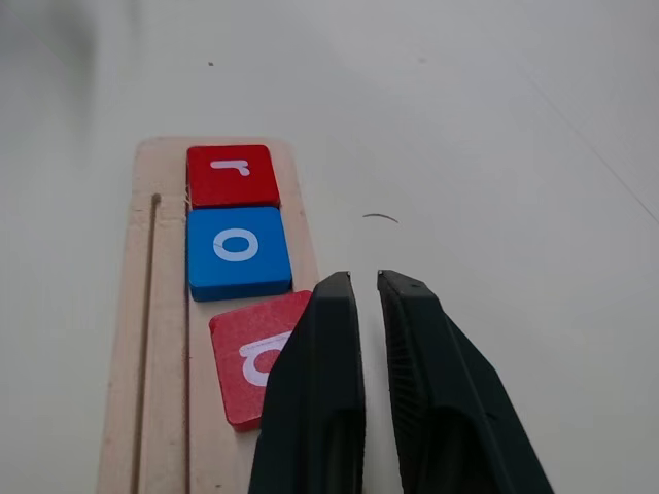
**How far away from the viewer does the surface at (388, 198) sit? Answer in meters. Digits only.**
0.160

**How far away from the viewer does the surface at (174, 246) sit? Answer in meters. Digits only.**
0.123

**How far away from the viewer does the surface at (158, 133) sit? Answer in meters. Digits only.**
0.161

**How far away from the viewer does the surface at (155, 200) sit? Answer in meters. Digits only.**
0.135

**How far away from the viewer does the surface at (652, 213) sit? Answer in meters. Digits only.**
0.185

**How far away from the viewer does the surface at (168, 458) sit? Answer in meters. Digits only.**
0.090

